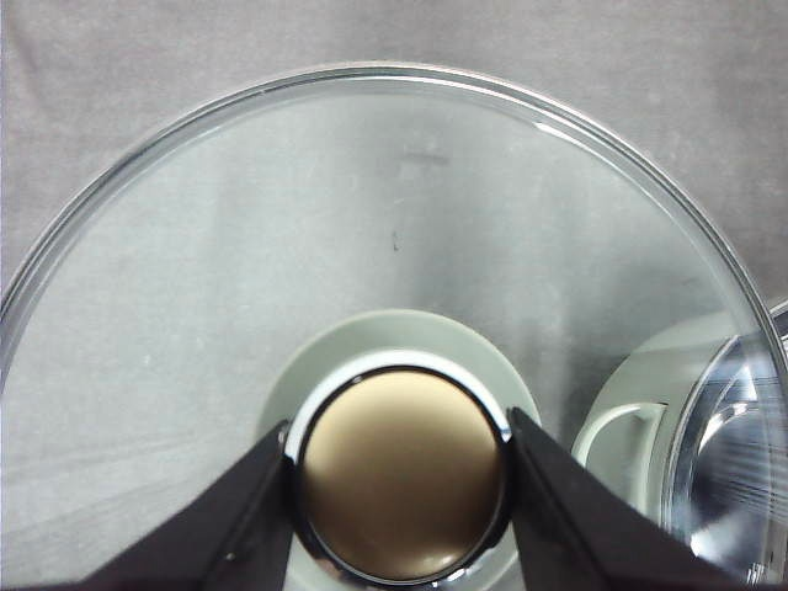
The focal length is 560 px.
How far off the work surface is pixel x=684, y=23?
About 0 mm.
